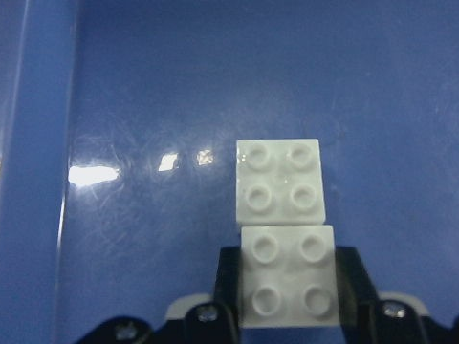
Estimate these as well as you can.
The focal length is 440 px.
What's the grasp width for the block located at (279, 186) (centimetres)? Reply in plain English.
In reality, the block located at (279, 186) is 3.1 centimetres wide.

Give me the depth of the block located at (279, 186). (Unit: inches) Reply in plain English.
From where the picture was taken, the block located at (279, 186) is about 6.4 inches away.

